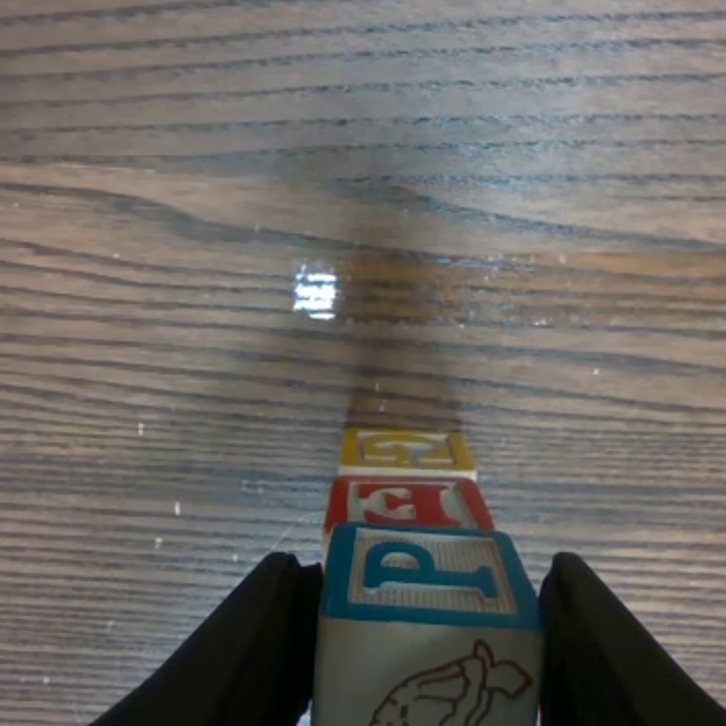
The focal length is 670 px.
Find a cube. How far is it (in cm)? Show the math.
Location: (429, 631)
Endpoints: (319, 623), (540, 635)
Size in the image = sqrt((540 - 319)^2 + (635 - 623)^2) = 221 px
Real size: about 2.8 cm
Distance from the camera = focal length * real size / size in the image = 670 * 2.8 / 221 = 8.5 cm
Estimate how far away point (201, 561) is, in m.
0.18
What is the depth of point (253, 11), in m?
0.15
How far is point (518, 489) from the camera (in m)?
0.18
